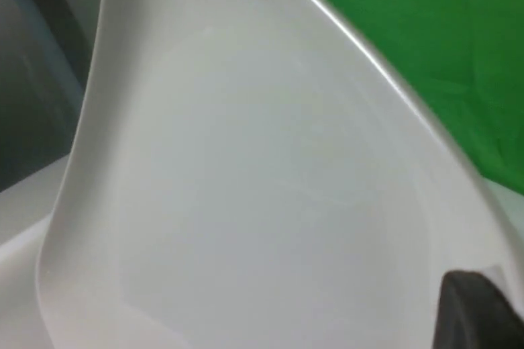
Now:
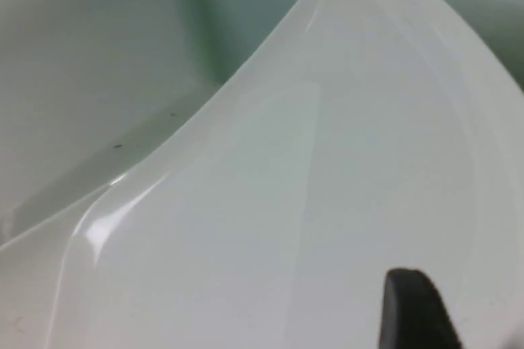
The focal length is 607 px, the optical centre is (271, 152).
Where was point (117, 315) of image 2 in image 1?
out of view
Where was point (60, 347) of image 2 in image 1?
out of view
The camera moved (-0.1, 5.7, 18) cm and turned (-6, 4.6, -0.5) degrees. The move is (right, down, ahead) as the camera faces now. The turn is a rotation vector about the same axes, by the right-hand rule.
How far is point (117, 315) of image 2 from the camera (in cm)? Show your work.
Same point in image 1: out of view, so can't triangulate
Depth by eye ~ 30.8 cm
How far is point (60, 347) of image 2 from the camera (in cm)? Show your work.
Same point in image 1: out of view, so can't triangulate
Depth by eye ~ 30.3 cm
